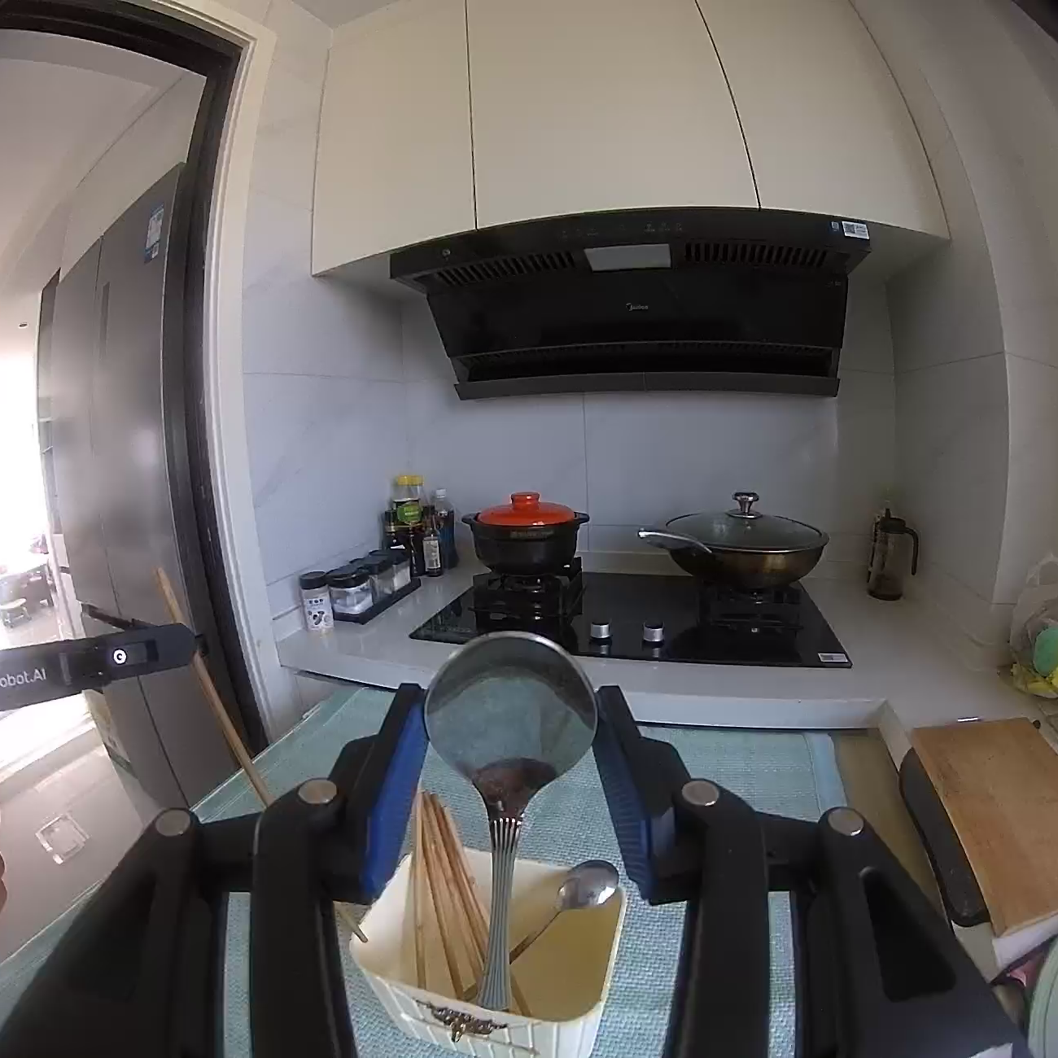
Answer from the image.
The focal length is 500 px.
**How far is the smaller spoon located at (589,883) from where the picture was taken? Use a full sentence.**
The smaller spoon located at (589,883) sits 28.2 centimetres from the camera.

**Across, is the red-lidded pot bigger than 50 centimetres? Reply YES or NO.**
NO.

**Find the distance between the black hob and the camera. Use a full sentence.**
The z-distance from the camera to the black hob is 93.8 centimetres.

